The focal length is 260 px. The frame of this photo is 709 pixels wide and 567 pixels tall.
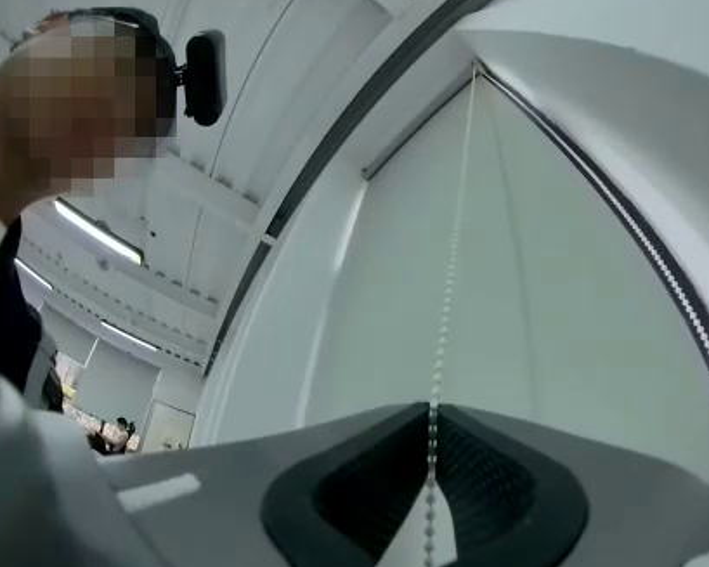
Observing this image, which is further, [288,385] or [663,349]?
[288,385]

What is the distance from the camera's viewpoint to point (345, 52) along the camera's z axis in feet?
3.489

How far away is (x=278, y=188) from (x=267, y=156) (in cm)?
25.6

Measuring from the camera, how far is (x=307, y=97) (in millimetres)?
1281

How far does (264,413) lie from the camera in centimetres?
58.1

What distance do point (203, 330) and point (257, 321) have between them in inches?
144.66

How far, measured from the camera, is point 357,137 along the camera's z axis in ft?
3.746

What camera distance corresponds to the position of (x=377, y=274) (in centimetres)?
65.6

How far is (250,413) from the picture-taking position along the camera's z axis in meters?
0.566

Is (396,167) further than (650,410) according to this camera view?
Yes

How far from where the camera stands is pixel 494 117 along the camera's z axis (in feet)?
1.770

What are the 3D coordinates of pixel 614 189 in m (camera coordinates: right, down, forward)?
(0.323, -0.128, 0.217)

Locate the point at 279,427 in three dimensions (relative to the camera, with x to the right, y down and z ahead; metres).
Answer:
(-0.184, 0.323, 0.582)

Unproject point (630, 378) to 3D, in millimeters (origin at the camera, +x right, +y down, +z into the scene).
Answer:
(229, 88, 136)

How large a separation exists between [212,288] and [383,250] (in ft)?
9.170

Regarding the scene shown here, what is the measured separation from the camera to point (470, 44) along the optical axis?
0.654m

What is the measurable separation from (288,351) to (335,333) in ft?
0.416

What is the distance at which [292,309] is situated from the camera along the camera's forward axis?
746 mm

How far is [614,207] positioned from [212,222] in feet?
8.107

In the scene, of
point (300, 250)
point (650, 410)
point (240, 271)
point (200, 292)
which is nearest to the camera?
point (650, 410)

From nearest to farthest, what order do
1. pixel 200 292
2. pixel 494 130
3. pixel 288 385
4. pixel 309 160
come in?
pixel 494 130 < pixel 288 385 < pixel 309 160 < pixel 200 292

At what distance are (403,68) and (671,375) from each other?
1.311 meters

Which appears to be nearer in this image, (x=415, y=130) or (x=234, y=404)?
(x=234, y=404)
